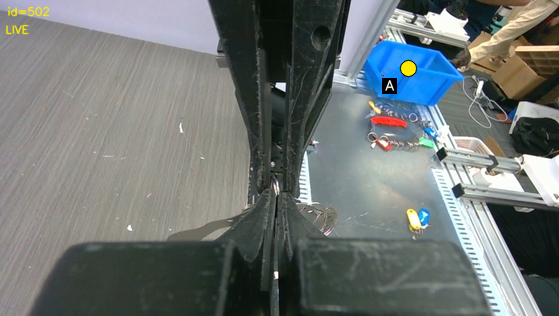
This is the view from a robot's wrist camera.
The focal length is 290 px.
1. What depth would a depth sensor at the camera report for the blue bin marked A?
Judging by eye, the blue bin marked A is 30.4 inches from the camera.
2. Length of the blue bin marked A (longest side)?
End to end, the blue bin marked A spans about 10.3 inches.
